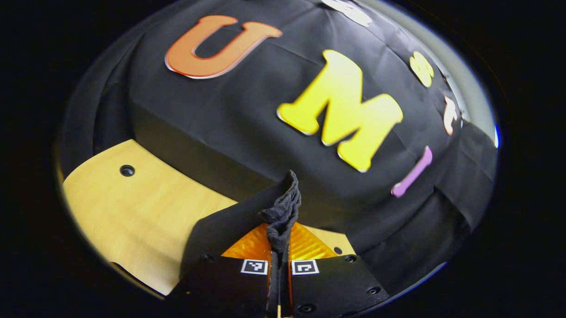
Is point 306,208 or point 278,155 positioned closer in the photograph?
point 278,155

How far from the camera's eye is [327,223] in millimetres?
547

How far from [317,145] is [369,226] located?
644 mm

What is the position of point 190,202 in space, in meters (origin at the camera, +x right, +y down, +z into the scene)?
(-0.274, 0.145, 0.356)

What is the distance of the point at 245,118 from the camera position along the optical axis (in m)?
0.348

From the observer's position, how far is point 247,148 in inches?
14.80

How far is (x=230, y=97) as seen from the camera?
0.324 m

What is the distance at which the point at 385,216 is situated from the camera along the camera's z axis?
615 millimetres

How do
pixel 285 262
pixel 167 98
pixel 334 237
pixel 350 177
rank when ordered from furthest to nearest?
pixel 334 237, pixel 350 177, pixel 167 98, pixel 285 262

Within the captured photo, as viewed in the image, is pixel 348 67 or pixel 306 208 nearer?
pixel 348 67

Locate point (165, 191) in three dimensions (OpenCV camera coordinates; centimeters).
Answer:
(-34.3, 10.7, 31.9)

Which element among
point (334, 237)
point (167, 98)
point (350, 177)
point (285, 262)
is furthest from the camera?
point (334, 237)

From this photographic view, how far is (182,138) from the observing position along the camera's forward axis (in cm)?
33.9

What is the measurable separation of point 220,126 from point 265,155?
0.147 meters

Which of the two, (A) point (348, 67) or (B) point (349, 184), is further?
(B) point (349, 184)

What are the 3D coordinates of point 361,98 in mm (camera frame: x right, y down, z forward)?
(225, -197, 347)

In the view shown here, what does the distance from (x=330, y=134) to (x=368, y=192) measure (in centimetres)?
32.2

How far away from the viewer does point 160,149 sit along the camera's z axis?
36.3 centimetres

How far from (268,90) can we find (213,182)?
0.350 meters

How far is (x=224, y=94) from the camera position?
1.046 feet

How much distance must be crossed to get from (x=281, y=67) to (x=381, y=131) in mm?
374

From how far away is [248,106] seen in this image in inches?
13.32
